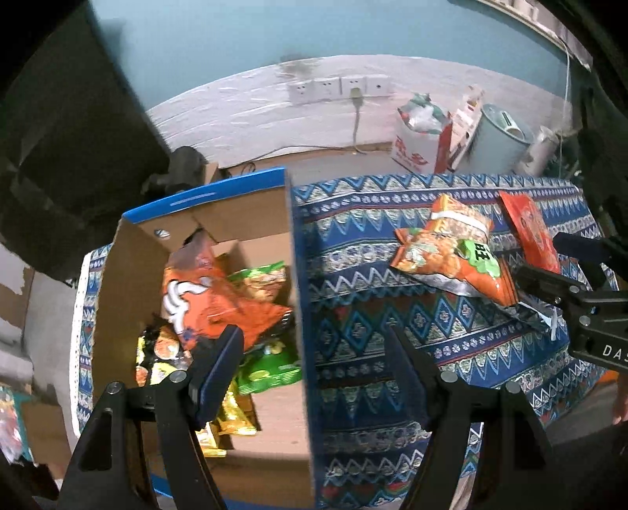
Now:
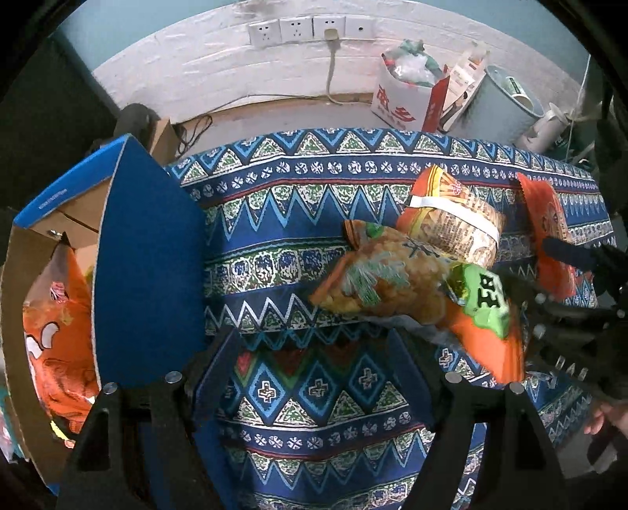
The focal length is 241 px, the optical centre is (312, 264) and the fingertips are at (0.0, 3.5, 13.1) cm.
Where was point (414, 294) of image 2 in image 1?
[441, 256]
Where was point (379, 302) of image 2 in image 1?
[425, 263]
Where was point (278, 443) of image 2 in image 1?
[366, 369]
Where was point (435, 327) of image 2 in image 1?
[457, 279]
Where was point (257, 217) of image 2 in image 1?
[344, 227]
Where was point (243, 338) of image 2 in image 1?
[341, 298]
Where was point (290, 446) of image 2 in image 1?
[375, 369]
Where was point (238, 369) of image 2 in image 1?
[336, 319]
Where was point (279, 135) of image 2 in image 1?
[349, 178]
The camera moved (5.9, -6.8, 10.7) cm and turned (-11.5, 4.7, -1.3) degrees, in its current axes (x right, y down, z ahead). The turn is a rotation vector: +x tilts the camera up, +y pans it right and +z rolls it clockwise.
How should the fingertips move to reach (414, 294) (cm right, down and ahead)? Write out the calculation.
In image 1: (441, 256)
Lens distortion: noticeable, but triangulation still works here
With the camera's turn undone = (441, 256) rotated by (11.5, -4.7, 1.3) degrees = (420, 211)
Shift in y = 211 − 294 = -83 px
Pixels from centre = 211 − 264 = -53 px
Depth = (focal length × move down − pixels from centre × move ahead) / shift = (241 × (-6.8) − (-53) × 10.7) / (-83) = (-1638.8 − (-567.1)) / (-83) = -1071.7 / (-83) = 12.9 cm
Right of the camera ≈ 5.8 cm
Down from the camera ≈ 1.7 cm
Offset = (right, down, depth) − fingertips = (5.8, 1.7, 12.9) − (0.0, 3.5, 13.1) = (5.8, -1.8, -0.2) cm
Is that point where the fingertips would close? no
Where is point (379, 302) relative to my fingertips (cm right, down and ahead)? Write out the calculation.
In image 1: (425, 263)
Lens distortion: small
With the camera's turn undone = (425, 263) rotated by (11.5, -4.7, 1.3) degrees = (404, 217)
Shift in y = 217 − 302 = -85 px
Pixels from centre = 217 − 264 = -47 px
Depth = (focal length × move down − pixels from centre × move ahead) / shift = (241 × (-6.8) − (-47) × 10.7) / (-85) = (-1638.8 − (-502.9)) / (-85) = -1135.9 / (-85) = 13.4 cm
Right of the camera ≈ 3.9 cm
Down from the camera ≈ 2.2 cm
Offset = (right, down, depth) − fingertips = (3.9, 2.2, 13.4) − (0.0, 3.5, 13.1) = (3.9, -1.3, 0.3) cm
Is that point where the fingertips would close? maybe
